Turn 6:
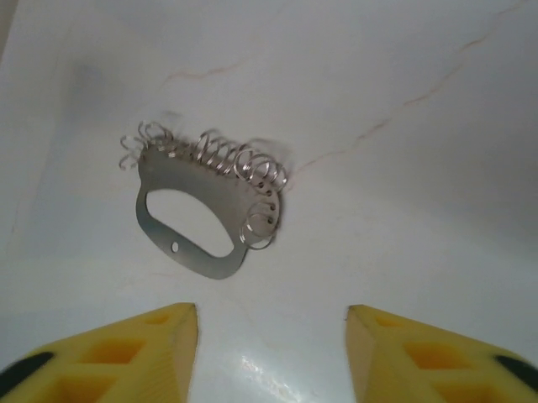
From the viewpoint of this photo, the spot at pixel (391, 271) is 17 centimeters away.
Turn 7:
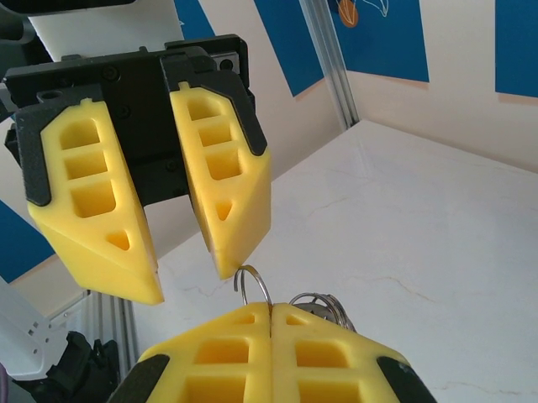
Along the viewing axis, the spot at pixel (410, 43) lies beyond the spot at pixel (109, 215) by 50 centimeters.
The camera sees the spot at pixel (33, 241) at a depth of 69 centimeters.
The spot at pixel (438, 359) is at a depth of 39 centimeters.
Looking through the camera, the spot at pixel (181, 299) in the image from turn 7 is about 64 centimeters away.
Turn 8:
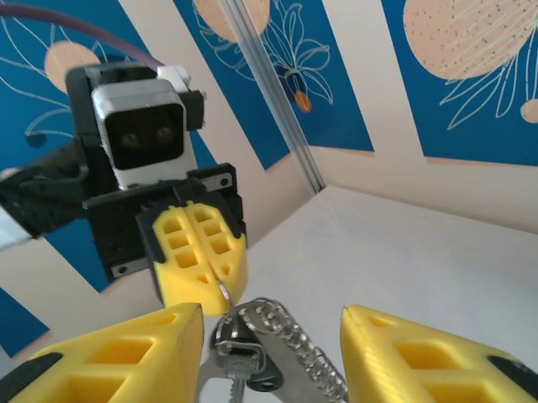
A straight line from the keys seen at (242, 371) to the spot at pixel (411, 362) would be 12 centimeters long.
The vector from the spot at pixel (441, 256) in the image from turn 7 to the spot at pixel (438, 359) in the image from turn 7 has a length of 15 centimeters.
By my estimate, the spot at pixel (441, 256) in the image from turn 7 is 48 centimeters from the camera.
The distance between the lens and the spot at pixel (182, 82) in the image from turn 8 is 19 centimeters.
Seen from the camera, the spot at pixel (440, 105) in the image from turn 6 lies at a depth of 17 centimeters.
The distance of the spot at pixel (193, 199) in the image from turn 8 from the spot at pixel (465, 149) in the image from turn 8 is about 52 centimeters.
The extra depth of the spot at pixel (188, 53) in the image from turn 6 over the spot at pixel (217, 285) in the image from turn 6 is 5 centimeters.
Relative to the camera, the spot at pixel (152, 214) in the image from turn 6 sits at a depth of 27 centimeters.
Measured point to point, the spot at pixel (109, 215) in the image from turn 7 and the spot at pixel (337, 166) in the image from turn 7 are 70 centimeters apart.
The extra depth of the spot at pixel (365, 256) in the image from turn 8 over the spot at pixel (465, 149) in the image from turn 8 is 12 centimeters.
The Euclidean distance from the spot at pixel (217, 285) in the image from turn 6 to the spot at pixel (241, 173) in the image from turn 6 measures 8 centimeters.
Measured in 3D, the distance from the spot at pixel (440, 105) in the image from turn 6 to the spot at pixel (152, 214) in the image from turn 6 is 22 centimeters.
